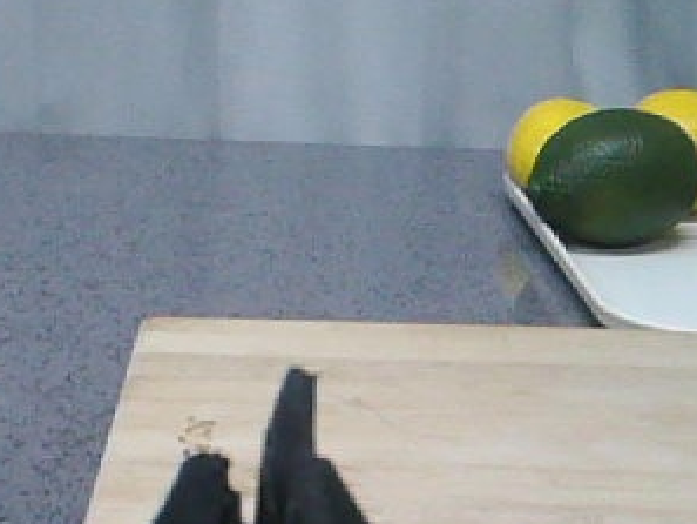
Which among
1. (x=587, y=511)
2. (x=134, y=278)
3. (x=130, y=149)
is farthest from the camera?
(x=130, y=149)

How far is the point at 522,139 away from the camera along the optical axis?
63.5 cm

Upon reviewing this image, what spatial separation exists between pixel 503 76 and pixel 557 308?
12.56 inches

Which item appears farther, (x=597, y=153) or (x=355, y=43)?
(x=355, y=43)

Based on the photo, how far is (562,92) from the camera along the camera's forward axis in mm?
792

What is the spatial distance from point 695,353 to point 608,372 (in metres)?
0.040

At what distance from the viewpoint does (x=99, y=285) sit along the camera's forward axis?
1.629 ft

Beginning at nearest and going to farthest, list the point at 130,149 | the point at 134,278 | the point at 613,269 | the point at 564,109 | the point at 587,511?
the point at 587,511 → the point at 134,278 → the point at 613,269 → the point at 564,109 → the point at 130,149

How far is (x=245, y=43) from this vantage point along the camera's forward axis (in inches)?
29.90

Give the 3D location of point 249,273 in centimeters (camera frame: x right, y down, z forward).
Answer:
(-4.5, 0.5, 52.5)

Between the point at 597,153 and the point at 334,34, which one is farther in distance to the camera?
the point at 334,34

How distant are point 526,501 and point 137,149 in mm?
494

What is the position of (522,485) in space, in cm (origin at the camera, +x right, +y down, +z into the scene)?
(4.7, 6.0, 31.6)

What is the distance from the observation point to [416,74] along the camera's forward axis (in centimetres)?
77.7

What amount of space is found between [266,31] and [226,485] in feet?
2.187

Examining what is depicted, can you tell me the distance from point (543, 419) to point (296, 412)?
0.235 m

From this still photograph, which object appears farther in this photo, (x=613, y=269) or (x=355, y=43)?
(x=355, y=43)

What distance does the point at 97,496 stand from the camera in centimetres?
29.5

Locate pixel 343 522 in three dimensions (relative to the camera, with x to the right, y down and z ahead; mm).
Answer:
(0, 23, 104)

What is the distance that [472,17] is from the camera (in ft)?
2.513

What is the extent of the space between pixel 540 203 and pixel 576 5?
0.249m

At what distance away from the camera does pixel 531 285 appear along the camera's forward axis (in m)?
0.527

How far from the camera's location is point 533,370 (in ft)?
1.291
